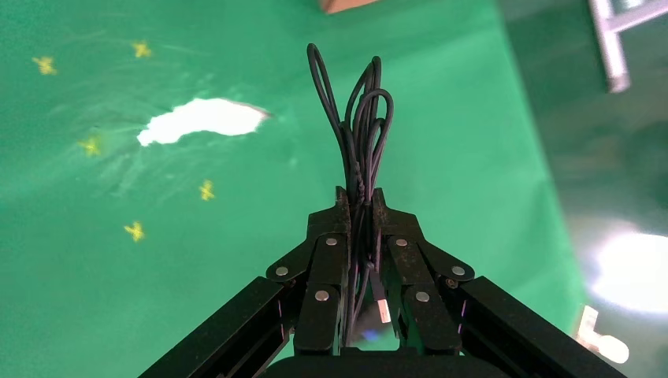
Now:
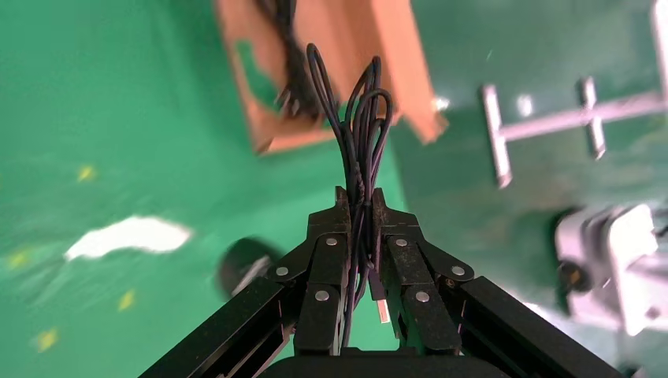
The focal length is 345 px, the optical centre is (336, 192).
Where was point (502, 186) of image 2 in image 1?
[615, 90]
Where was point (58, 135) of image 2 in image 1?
[107, 7]
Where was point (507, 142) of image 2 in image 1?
[621, 32]
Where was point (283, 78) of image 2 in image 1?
out of view
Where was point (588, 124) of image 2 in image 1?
out of view
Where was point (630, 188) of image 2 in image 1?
out of view
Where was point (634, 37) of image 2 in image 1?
out of view
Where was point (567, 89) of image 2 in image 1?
out of view
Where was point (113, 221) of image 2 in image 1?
[179, 102]
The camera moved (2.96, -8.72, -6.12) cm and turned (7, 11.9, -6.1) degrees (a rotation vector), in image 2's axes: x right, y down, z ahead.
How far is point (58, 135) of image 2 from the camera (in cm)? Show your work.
Match in image 1: (107, 7)
Lens distortion: small
Corrected for the turn = (107, 7) rotated by (-7, -11.9, 6.1) degrees = (30, 3)
Parallax in y = 3 − 135 = -132 px
Pixels from centre = 3 − 192 = -189 px
Depth = (focal length × move down − pixels from centre × move ahead) ÷ parallax = (345 × (-8.72) − (-189) × (-6.12)) ÷ (-132) = (-3008.4 − 1156.68) ÷ (-132) = -4165.08 ÷ (-132) = 31.6 cm
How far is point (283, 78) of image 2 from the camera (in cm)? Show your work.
Match in image 1: out of view, so can't triangulate
Estimated depth ≈ 40.9 cm
